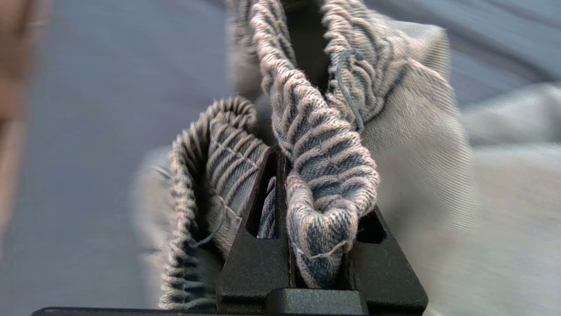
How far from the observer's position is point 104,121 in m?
0.269

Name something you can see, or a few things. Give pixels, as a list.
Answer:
- gathered elastic waistband (324, 184)

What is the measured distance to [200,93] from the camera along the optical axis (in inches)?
10.77

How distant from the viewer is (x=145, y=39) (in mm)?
292

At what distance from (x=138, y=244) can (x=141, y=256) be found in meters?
0.011

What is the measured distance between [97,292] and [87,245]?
0.040 m

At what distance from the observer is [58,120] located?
0.891 feet

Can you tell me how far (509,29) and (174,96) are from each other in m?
0.352

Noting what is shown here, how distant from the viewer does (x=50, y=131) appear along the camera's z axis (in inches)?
10.59

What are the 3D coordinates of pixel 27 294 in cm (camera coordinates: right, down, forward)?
(-21.0, 11.1, 23.6)

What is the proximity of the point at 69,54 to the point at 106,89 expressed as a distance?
0.201 ft

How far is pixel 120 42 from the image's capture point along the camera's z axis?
0.292 m

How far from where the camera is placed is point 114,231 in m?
0.245

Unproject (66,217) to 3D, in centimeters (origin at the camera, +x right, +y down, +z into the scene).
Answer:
(-18.9, 4.9, 25.0)

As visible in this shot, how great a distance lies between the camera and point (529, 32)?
0.294m
